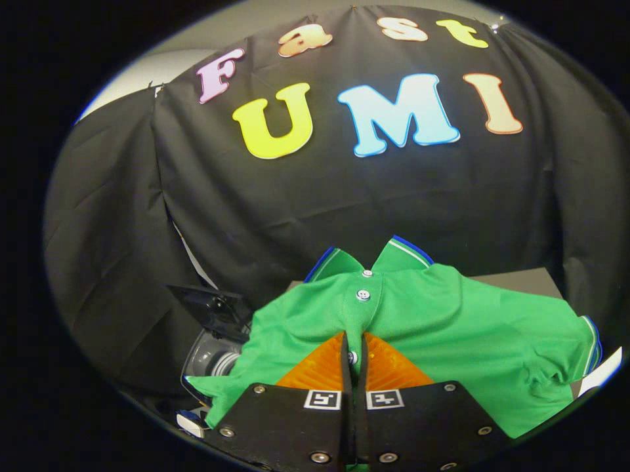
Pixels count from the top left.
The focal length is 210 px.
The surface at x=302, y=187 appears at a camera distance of 30.1 inches.
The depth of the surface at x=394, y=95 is 20.2 inches.
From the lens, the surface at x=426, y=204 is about 25.4 inches away.
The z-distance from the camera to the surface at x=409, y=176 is 24.7 inches.
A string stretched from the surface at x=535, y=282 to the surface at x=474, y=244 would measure 13.8 inches.
